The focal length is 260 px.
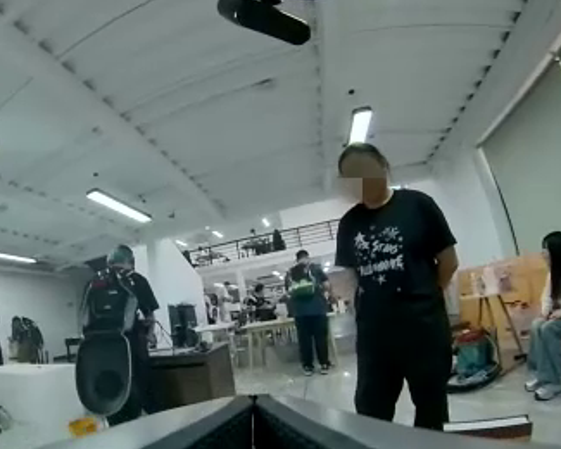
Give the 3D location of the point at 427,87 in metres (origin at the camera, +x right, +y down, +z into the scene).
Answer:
(1.620, -1.546, 2.650)

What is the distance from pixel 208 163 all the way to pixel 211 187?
0.678 meters

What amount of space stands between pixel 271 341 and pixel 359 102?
3.863 metres

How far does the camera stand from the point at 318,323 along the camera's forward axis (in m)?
3.169

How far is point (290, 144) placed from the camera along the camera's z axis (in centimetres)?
333.1

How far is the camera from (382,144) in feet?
12.246

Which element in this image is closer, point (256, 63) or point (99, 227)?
point (256, 63)

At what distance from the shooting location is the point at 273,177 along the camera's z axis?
405.6 cm

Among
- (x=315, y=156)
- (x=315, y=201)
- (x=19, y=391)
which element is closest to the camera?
(x=19, y=391)

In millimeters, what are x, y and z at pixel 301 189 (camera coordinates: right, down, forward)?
(365, -625, 4635)

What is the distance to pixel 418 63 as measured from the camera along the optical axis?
2304mm

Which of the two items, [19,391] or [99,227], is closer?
[19,391]

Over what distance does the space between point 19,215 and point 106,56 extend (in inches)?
126.15

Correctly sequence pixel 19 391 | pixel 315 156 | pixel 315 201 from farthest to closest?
pixel 315 201 > pixel 315 156 > pixel 19 391

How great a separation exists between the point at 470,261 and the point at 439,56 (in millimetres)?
3030

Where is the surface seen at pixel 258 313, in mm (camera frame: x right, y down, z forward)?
(-395, 1617, 4549)

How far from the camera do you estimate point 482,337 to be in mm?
1897

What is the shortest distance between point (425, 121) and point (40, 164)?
4775mm

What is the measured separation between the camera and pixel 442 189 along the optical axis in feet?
13.917

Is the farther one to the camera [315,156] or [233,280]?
[233,280]

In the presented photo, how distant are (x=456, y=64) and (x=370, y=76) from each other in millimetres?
956

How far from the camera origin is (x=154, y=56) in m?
1.737

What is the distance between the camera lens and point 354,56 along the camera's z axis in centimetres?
217.3
